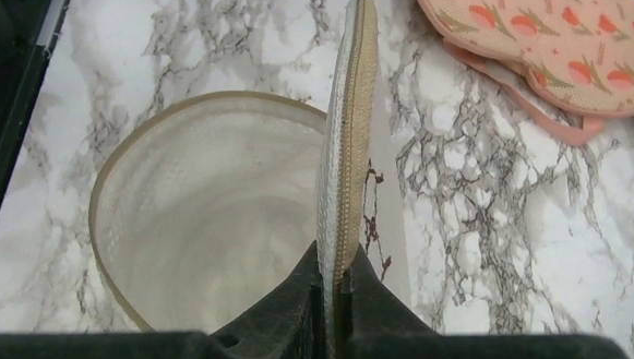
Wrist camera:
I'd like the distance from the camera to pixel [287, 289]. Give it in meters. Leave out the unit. 0.101
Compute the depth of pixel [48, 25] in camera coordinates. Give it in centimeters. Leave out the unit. 43.3
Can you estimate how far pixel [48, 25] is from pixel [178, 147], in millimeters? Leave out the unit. 265
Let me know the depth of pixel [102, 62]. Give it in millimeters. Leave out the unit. 423
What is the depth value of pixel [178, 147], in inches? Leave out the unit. 10.1
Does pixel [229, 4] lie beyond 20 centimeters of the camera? Yes
